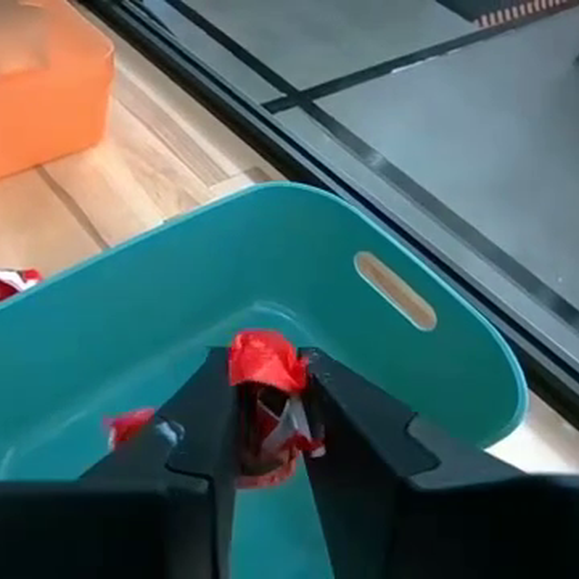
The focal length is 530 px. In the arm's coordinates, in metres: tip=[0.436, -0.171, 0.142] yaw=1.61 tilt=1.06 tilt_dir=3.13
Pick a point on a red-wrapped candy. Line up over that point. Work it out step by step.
Red-wrapped candy: at (266, 373)
Going straight down, the gripper lands at: (279, 374)
Gap right in the image ≈ -0.004 m
Gap up in the image ≈ -0.008 m
Image right, in the arm's axes = (cos(yaw), sin(yaw)) = (cos(1.61), sin(1.61)) = (-0.039, 0.999)
Image up, in the arm's axes = (-sin(yaw), cos(yaw)) = (-0.999, -0.039)
Move = gap right × image right + gap up × image up = -0.004 × (-0.039, 0.999) + (-0.008) × (-0.999, -0.039) = (0.008, -0.004) m
New position = tip + move = (0.436, -0.171) + (0.008, -0.004) = (0.444, -0.175) m
Length of the move = √(0.008² + (-0.004)²) = 0.009 m
Lined up before moving (within 0.02 m)? 0.009 < 0.02, so yes
